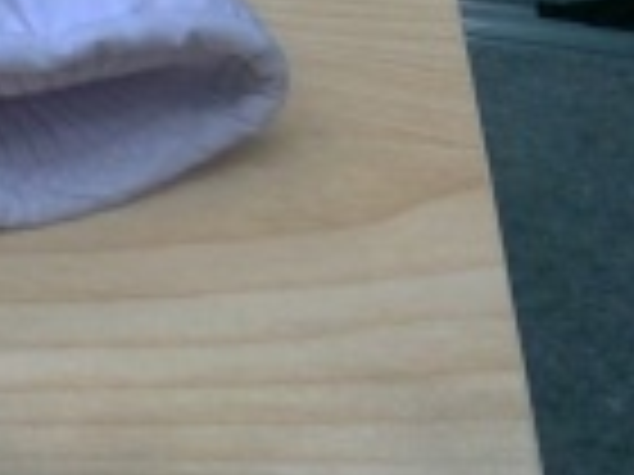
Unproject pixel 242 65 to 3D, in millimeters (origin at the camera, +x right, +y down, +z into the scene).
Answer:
(-12, -27, 156)

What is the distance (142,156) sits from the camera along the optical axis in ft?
0.522

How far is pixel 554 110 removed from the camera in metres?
1.168

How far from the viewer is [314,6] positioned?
214 mm

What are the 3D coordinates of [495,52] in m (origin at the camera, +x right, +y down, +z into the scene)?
(0.212, -0.225, 1.228)

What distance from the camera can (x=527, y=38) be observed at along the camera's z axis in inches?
49.44

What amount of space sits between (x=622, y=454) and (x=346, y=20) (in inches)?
28.91

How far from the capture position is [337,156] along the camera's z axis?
0.594 feet

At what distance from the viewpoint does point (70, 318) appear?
14.7 centimetres

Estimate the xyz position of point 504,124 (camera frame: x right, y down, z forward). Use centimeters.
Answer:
(20.6, -12.7, 113.9)

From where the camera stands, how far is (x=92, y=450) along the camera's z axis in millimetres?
132

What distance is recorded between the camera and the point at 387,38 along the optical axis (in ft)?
0.684

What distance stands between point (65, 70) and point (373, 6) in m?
0.095

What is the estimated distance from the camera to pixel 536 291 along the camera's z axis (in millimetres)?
976

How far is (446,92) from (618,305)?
2.724 feet

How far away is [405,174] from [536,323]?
0.796 m

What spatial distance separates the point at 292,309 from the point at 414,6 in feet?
0.303

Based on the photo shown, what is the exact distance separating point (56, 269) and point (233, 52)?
44 mm
